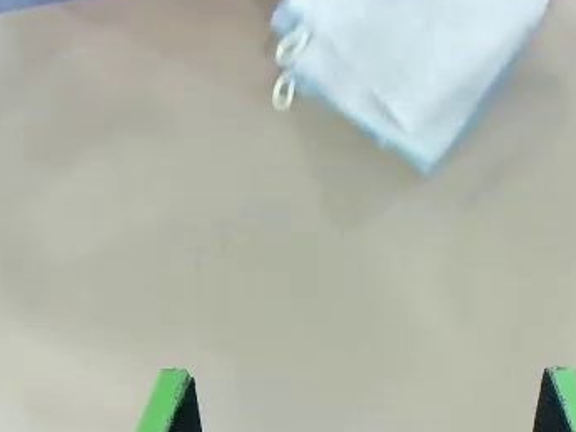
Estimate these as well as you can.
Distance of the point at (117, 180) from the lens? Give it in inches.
23.4in
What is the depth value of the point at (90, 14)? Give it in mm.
624mm
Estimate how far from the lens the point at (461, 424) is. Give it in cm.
50.7cm
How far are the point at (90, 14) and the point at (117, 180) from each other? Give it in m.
0.195m
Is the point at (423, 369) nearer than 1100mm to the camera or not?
yes
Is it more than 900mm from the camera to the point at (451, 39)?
no
